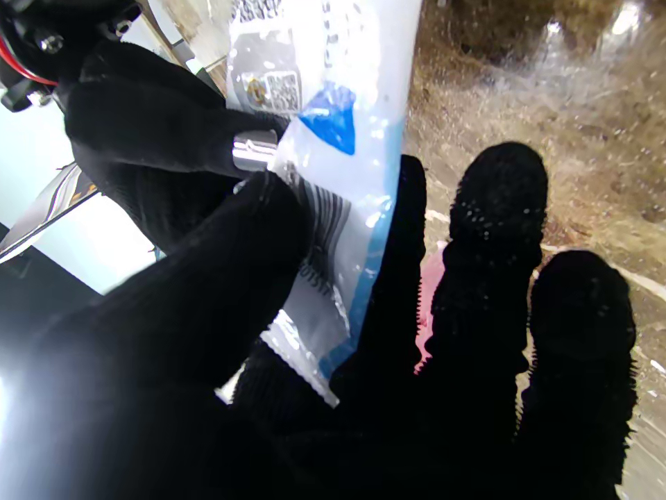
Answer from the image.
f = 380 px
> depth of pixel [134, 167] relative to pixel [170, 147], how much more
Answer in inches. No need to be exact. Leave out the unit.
1
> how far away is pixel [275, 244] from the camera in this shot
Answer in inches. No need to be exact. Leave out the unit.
3
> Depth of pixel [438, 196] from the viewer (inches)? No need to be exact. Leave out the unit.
9
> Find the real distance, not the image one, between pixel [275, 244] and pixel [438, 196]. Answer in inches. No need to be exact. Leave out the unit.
6
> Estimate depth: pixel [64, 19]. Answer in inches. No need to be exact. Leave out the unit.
6
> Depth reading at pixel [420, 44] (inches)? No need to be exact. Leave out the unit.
6
